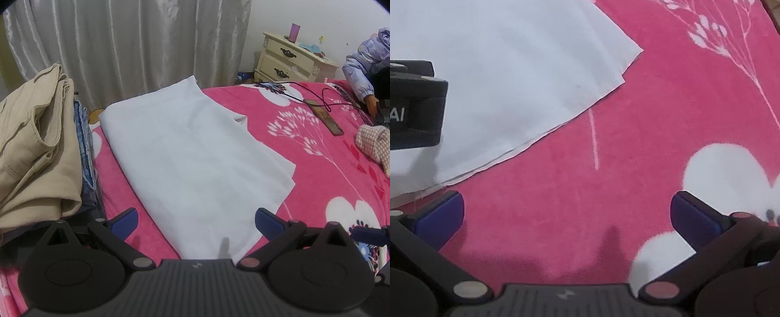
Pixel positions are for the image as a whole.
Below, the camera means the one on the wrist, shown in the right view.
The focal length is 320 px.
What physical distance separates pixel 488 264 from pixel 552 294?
0.145 metres

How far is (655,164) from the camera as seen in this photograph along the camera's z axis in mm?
242

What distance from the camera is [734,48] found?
12.62 inches

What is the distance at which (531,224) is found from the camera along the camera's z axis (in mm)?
206

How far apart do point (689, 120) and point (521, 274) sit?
7.13 inches

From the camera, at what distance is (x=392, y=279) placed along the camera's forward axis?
57 millimetres

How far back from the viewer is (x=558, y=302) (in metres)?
0.059

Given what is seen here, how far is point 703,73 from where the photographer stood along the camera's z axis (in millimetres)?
292

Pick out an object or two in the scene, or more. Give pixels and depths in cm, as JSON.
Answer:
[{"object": "phone", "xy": [774, 2], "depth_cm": 39.3}]

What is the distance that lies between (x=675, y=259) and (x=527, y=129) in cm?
14.0

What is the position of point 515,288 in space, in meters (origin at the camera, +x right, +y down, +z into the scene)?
(-0.014, 0.027, 0.062)

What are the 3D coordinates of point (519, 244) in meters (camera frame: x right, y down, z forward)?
(-0.041, 0.055, 0.200)

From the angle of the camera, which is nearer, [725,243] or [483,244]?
[725,243]

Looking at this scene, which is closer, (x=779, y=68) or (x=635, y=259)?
(x=635, y=259)

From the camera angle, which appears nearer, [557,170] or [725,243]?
[725,243]

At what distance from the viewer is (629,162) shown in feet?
0.781

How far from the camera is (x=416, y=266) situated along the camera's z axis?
64mm

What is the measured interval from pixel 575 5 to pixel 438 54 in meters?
0.127
